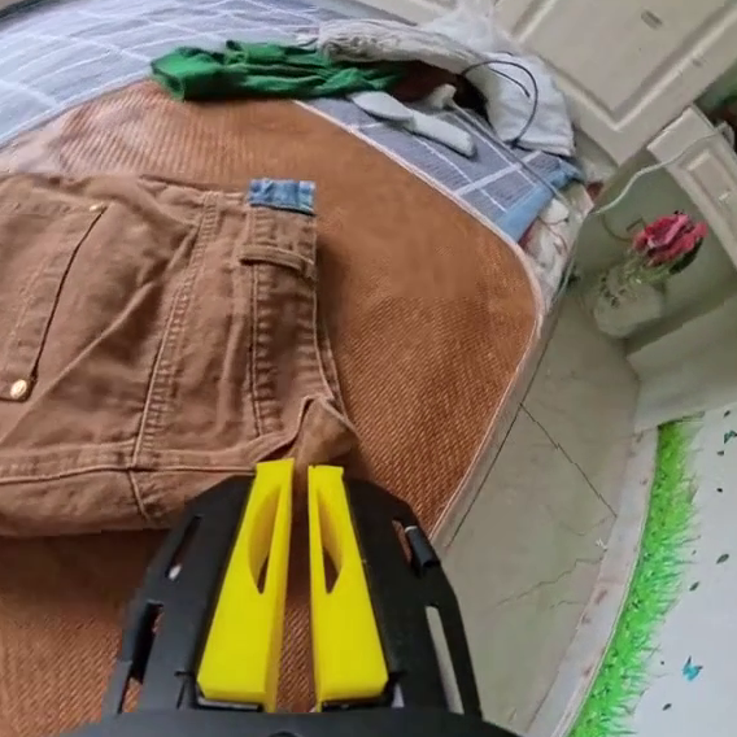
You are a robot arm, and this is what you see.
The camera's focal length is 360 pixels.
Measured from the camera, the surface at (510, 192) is 0.594 metres away.
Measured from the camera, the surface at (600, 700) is 0.606 metres away.
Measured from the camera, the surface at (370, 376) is 0.275 metres away.
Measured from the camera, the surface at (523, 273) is 0.456 metres away.
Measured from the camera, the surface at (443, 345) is 0.328 metres away.
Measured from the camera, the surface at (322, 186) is 0.376 metres away.
